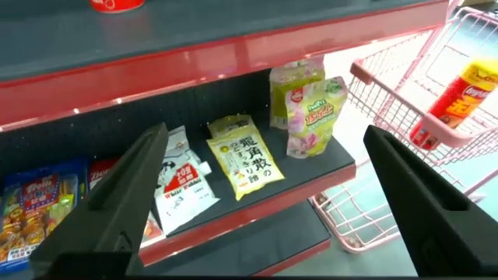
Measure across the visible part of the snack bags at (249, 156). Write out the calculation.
Actual span ≈ 13.0 cm
Opposite edges: (222, 170), (266, 148)
Span in pixels = √((266 - 222)² + (170 - 148)²) = 49 px
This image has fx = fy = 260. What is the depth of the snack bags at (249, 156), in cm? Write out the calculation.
Depth = focal length · actual span / span in pixels = 260 · 13.0 / 49 = 69.0 cm
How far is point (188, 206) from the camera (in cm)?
57.3
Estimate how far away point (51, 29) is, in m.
0.293
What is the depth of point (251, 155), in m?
0.660
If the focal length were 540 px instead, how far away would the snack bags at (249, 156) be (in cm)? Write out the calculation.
Depth = focal length · actual span / span in pixels = 540 · 13.0 / 49 = 143.3 cm
